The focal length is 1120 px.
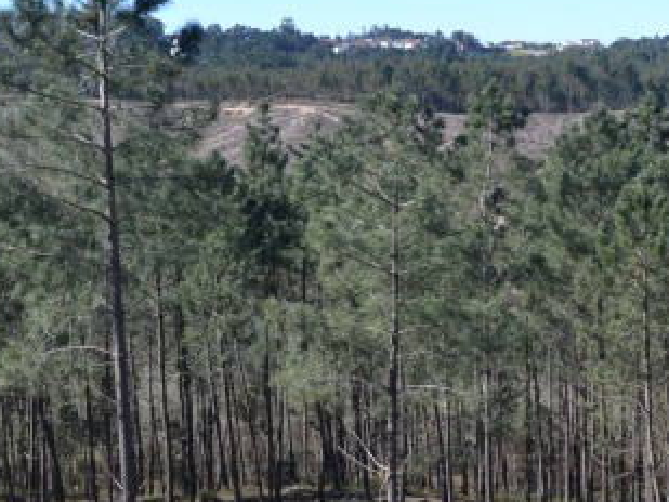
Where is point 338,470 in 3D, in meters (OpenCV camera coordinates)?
(0.24, 10.52, 53.83)

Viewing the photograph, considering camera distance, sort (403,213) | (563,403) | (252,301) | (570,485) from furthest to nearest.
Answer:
(570,485), (563,403), (252,301), (403,213)

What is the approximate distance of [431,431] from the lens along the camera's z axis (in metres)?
56.9

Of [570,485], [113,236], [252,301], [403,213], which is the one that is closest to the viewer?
[113,236]

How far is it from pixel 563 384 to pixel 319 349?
21.3 meters

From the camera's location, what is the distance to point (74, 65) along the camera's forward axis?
1677 centimetres

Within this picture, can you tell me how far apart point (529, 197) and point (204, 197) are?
2158cm

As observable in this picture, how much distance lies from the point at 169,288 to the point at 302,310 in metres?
8.64

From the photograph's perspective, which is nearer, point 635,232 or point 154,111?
point 154,111

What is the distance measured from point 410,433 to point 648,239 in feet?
104

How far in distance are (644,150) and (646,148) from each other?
58cm

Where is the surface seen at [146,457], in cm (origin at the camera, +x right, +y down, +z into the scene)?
(-1046, 1169, 6496)

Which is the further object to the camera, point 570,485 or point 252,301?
point 570,485

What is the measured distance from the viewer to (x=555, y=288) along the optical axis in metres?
33.9

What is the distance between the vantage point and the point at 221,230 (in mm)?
32820

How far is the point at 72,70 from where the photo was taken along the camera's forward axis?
16857 mm

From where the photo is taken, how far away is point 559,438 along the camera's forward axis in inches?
2270

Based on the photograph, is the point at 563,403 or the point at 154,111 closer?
the point at 154,111

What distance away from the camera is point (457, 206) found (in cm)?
2377

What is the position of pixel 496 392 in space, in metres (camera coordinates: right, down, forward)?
(4.79, 4.19, 32.77)

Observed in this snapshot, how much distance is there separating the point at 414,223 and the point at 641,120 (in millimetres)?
32263

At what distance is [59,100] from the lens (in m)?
16.8

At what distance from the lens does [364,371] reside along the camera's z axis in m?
31.2
